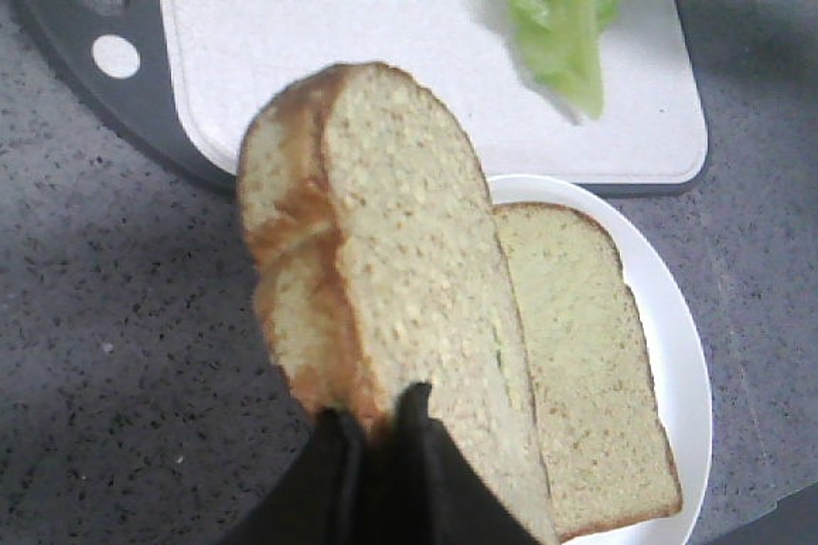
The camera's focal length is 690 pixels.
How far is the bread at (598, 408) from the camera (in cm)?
29.8
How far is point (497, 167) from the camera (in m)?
0.32
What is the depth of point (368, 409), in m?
0.12
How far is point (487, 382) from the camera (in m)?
0.15
